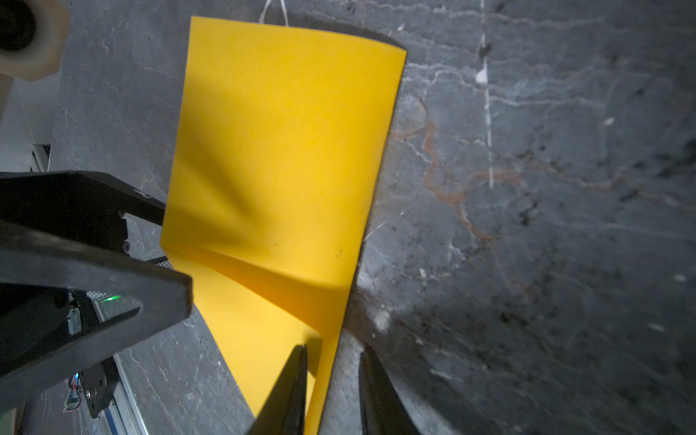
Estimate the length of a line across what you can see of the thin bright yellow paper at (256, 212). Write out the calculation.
Physical size ≈ 15.8 cm
Opposite edges: (223, 356), (300, 29)
Size in the image = √((300 - 223)² + (356 - 29)²) = 336 px
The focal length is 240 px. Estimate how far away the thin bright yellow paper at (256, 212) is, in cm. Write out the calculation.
Distance = focal length × physical size / size in the image = 240 × 15.8 / 336 = 11.3 cm
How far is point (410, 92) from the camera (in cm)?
9.5
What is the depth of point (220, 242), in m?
0.123
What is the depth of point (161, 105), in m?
0.193
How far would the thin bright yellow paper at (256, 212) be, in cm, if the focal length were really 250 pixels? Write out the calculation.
Distance = focal length × physical size / size in the image = 250 × 15.8 / 336 = 11.8 cm
